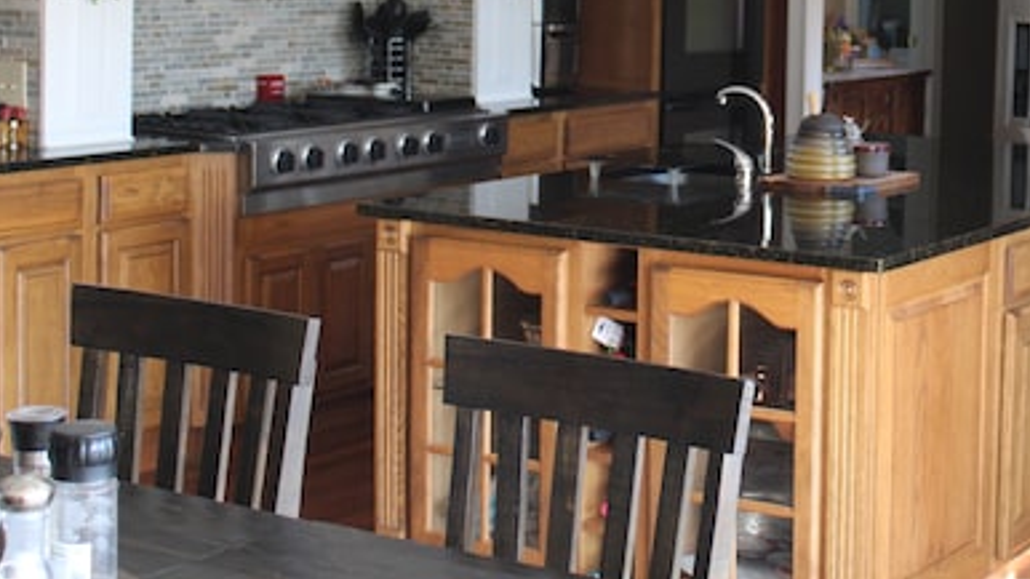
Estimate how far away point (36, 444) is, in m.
1.983
